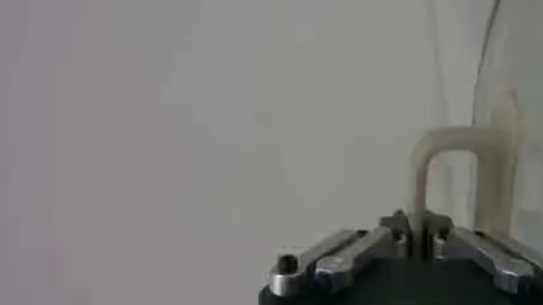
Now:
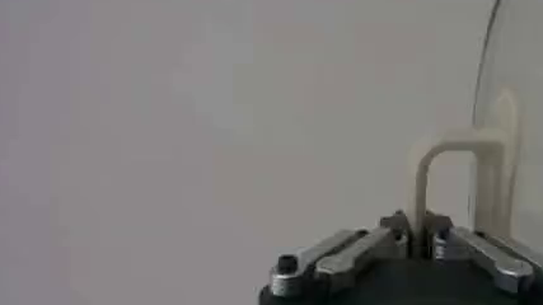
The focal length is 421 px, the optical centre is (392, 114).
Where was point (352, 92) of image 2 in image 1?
[111, 23]
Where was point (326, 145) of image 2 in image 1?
[105, 87]
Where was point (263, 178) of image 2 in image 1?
[52, 144]
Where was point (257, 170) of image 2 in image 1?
[42, 139]
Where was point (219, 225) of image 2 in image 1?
[21, 214]
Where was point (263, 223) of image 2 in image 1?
[70, 193]
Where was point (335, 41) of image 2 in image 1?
out of view
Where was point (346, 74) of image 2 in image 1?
[97, 7]
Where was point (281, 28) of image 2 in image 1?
out of view
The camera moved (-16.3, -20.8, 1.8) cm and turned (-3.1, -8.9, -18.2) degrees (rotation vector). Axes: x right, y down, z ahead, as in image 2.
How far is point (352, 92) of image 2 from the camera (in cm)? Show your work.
In image 1: (111, 23)
Lens distortion: small
With the camera's turn undone = (111, 23) rotated by (3.1, 8.9, 18.2) degrees = (234, -61)
Parallax in y = -61 - 92 = -153 px
Pixels from centre = -61 - 114 = -175 px
Depth = (focal length * move down - pixels from centre * move ahead) / parallax = (421 * (-20.8) - (-175) * 1.8) / (-153) = (-8756.8 - (-315)) / (-153) = -8441.8 / (-153) = 55.2 cm
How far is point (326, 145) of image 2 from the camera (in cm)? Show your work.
In image 1: (105, 87)
Lens distortion: small
With the camera's turn undone = (105, 87) rotated by (3.1, 8.9, 18.2) degrees = (213, -5)
Parallax in y = -5 - 145 = -150 px
Pixels from centre = -5 - 114 = -119 px
Depth = (focal length * move down - pixels from centre * move ahead) / parallax = (421 * (-20.8) - (-119) * 1.8) / (-150) = (-8756.8 - (-214.2)) / (-150) = -8542.6 / (-150) = 57.0 cm
